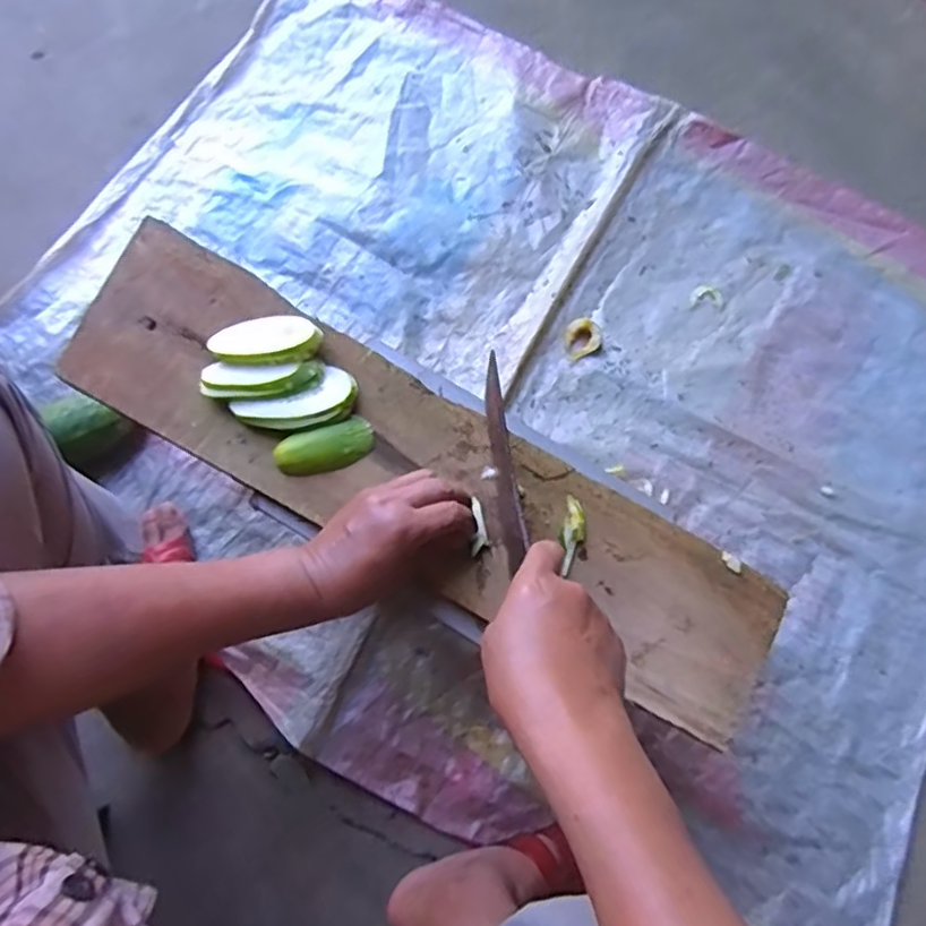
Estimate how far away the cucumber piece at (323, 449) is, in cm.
54.0
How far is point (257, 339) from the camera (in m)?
0.547
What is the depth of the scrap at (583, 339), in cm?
81.1
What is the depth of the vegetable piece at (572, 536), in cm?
52.8
